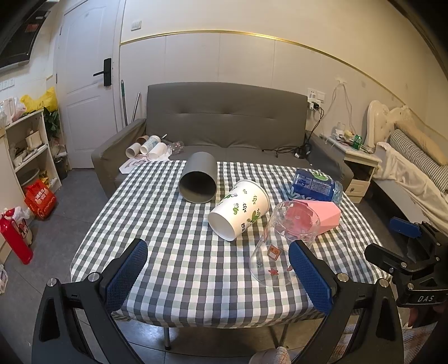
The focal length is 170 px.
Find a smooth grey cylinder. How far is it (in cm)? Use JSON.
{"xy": [198, 182], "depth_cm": 36.9}
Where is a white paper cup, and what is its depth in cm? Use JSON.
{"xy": [248, 201], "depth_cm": 24.7}
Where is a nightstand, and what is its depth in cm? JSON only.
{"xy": [361, 175], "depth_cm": 107.3}
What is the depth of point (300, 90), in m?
1.03
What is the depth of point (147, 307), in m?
0.16
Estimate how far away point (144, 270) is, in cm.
20.1
